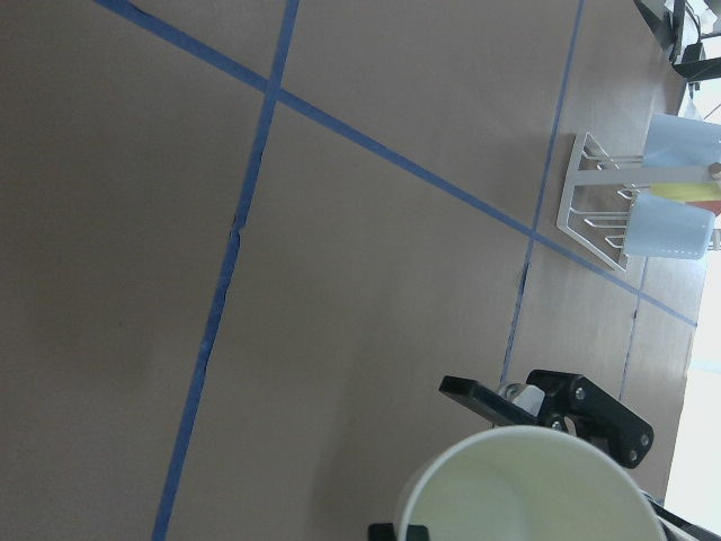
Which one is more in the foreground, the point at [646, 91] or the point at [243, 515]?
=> The point at [243, 515]
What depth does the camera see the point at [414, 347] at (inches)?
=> 20.0 inches
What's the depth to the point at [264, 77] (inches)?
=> 14.4 inches
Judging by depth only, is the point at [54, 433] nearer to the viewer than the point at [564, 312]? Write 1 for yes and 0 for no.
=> 1
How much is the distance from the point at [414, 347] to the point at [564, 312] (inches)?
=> 12.4 inches
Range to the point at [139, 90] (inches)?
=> 12.2 inches
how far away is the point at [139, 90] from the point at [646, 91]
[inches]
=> 32.3 inches
